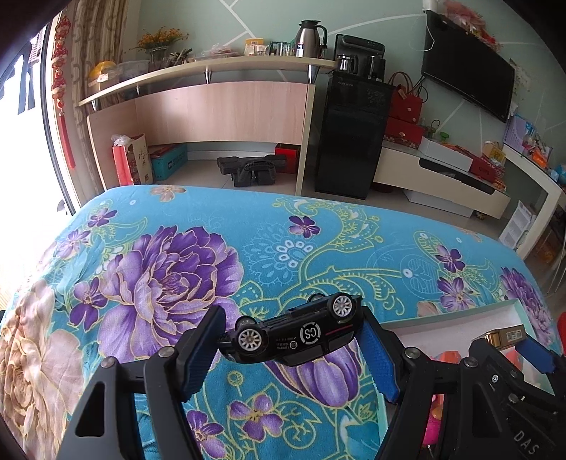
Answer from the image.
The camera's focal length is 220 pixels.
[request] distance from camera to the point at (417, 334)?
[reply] 7.4 inches
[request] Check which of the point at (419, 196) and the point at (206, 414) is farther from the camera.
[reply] the point at (419, 196)
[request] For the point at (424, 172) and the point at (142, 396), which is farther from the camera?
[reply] the point at (424, 172)
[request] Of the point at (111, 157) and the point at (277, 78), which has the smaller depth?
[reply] the point at (111, 157)
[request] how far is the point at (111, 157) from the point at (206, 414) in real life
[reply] 57.7 inches
